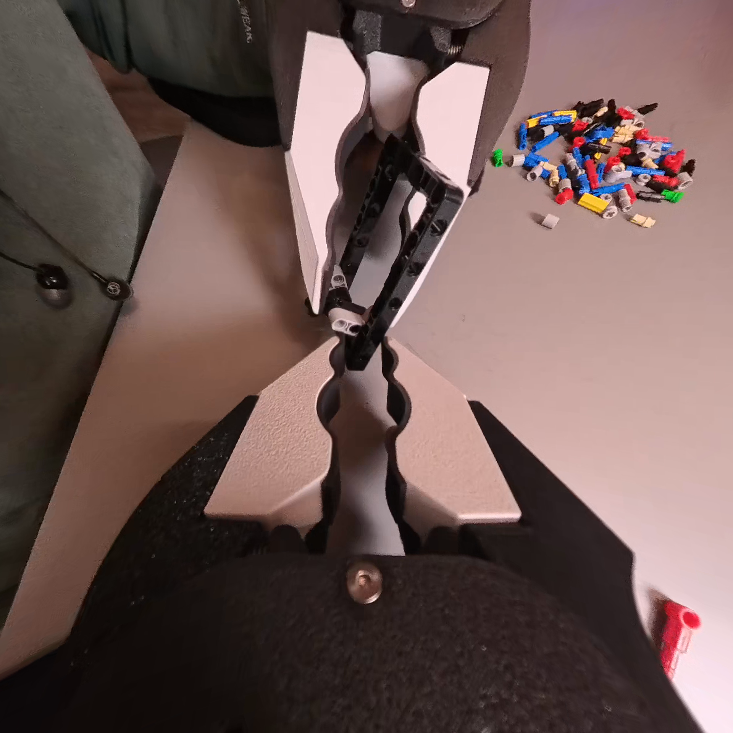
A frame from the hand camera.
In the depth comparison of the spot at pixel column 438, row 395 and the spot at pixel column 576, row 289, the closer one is the spot at pixel column 438, row 395.
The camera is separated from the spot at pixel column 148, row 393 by 18 cm.
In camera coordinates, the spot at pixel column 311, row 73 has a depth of 12 cm.
